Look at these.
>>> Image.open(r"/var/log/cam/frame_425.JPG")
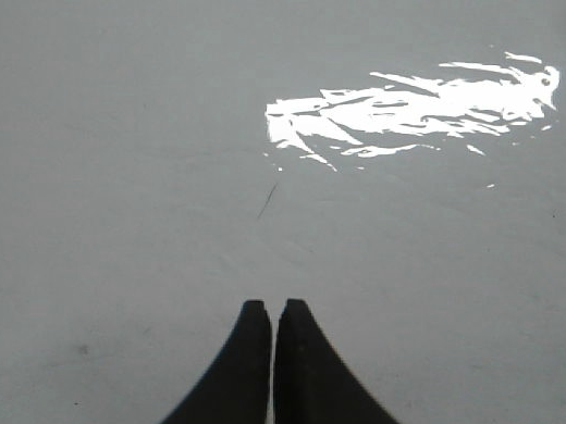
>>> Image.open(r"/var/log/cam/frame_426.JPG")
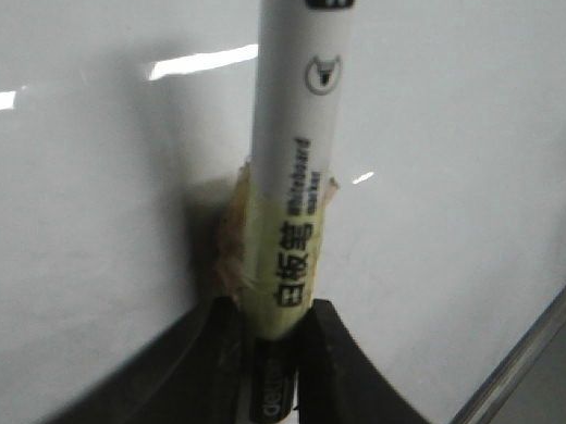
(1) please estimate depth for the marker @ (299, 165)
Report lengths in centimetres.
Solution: 8.4 centimeters
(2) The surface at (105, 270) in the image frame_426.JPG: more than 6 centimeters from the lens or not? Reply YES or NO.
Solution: YES
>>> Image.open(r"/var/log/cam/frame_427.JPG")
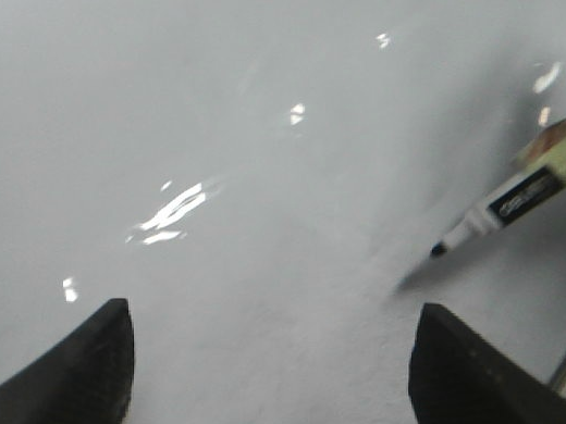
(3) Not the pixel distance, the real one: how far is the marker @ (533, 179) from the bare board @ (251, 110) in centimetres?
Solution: 11.6 centimeters
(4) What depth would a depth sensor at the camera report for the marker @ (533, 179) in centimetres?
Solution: 21.3 centimeters
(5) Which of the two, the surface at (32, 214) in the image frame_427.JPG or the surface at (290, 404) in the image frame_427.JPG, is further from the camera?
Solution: the surface at (290, 404) in the image frame_427.JPG
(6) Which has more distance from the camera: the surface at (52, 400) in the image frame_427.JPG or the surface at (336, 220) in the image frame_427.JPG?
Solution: the surface at (336, 220) in the image frame_427.JPG
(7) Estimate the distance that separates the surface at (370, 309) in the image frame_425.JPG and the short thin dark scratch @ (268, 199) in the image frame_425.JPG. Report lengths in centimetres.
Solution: 5.8 centimeters
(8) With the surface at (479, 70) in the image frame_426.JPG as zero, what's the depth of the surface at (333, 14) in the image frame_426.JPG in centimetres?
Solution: -13.5 centimeters
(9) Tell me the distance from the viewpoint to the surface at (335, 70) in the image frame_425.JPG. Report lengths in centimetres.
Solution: 23.7 centimeters
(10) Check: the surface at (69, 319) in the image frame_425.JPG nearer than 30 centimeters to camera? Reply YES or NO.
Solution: YES
